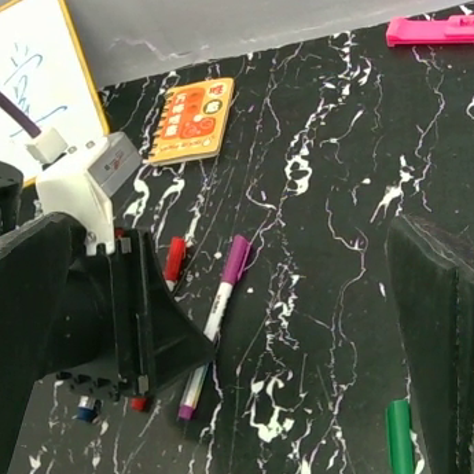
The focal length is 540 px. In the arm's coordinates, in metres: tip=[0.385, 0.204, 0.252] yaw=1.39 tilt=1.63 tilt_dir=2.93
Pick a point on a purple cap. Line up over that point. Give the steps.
Purple cap: at (235, 263)
Spot straight below the gripper: (416, 446)
Offset right in the image ≈ -0.109 m
Offset up in the image ≈ 0.144 m
Image right, in the arm's axes = (cos(yaw), sin(yaw)) = (cos(1.39), sin(1.39)) = (0.180, 0.984)
Image up, in the arm's axes = (-sin(yaw), cos(yaw)) = (-0.984, 0.180)
Move = offset right × image right + offset up × image up = -0.109 × (0.180, 0.984) + 0.144 × (-0.984, 0.180) = (-0.161, -0.081) m
Target = tip + move = (0.385, 0.204) + (-0.161, -0.081) = (0.224, 0.123) m
Length of the move = √((-0.161)² + (-0.081)²) = 0.180 m
Lined up before the move (within 0.02 m)? 0.180 ≥ 0.02, so no
